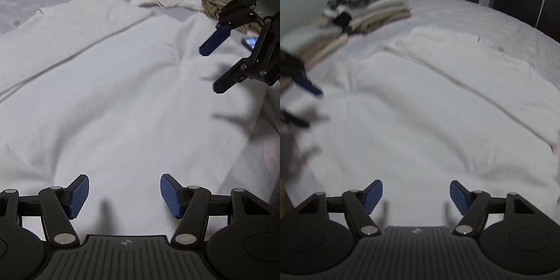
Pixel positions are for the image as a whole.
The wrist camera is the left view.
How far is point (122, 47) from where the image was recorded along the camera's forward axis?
1.115 feet

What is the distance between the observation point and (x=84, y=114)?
0.250 meters

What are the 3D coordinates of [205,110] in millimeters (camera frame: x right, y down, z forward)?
(90, -39, 269)

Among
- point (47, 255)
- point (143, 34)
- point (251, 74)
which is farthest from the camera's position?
point (143, 34)

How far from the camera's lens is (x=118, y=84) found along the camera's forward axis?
0.283m

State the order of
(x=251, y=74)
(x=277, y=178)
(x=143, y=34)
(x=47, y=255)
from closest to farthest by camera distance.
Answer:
(x=47, y=255) < (x=251, y=74) < (x=277, y=178) < (x=143, y=34)

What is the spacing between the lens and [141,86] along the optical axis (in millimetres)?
284

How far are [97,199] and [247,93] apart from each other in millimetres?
271

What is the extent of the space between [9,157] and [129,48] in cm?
26.4

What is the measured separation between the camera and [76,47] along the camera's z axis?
0.336 meters

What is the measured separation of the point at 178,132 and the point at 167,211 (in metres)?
0.097

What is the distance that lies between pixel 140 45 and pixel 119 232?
12.10 inches

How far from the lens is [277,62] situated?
0.511 ft

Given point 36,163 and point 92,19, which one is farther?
point 92,19

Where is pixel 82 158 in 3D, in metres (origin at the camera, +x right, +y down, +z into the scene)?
(-0.063, 0.021, 0.220)

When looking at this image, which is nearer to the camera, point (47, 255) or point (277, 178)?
point (47, 255)

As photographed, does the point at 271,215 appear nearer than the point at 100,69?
Yes

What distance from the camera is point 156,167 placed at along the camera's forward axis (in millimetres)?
221

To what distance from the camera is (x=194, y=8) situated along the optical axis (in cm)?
46.2

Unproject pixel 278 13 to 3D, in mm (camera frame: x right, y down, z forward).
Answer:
(155, -134, 154)

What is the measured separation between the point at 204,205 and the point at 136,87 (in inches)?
8.85

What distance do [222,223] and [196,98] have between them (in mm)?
169

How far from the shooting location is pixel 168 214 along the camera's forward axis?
0.642 ft
